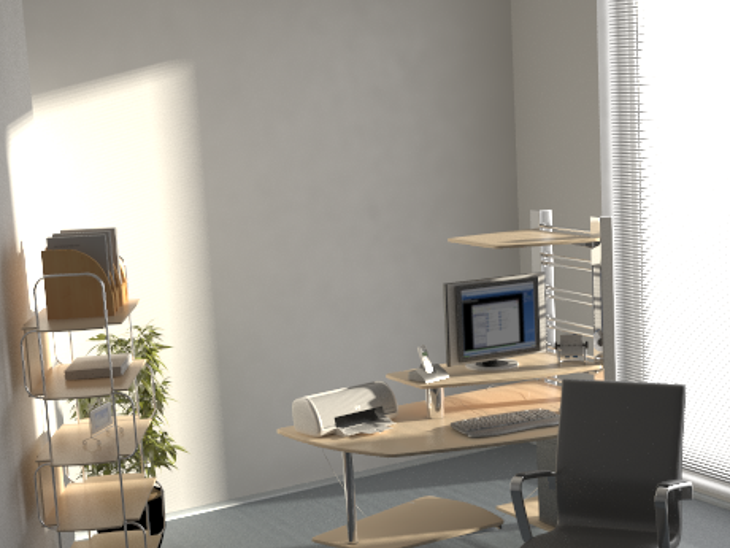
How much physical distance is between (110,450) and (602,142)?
3391 mm

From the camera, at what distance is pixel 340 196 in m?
7.74

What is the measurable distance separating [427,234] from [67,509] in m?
3.10

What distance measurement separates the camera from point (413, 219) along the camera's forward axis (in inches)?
314

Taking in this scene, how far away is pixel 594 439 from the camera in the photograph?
528 cm

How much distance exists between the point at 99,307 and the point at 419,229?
291 cm

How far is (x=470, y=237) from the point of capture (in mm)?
6506

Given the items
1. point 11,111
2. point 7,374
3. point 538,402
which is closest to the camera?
point 7,374

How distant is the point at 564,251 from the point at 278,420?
1.86 m

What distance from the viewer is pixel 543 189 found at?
807 cm

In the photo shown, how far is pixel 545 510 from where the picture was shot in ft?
21.3

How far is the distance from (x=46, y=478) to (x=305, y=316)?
243 cm

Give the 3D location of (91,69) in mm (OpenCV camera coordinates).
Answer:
(-1303, -981, 7024)

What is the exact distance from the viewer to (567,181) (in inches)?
309

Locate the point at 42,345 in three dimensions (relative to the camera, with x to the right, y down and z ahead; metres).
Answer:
(-1.23, 0.28, 5.60)

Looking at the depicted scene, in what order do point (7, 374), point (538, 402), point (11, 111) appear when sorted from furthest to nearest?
1. point (538, 402)
2. point (11, 111)
3. point (7, 374)

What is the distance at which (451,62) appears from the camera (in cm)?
799

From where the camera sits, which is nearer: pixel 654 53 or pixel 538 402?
pixel 538 402

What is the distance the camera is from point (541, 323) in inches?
254

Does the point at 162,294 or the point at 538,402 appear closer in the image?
the point at 538,402

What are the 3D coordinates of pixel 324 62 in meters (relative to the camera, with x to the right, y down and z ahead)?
(-0.21, -1.12, 7.61)

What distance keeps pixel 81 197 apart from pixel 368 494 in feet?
7.06

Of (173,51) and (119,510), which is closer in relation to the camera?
(119,510)
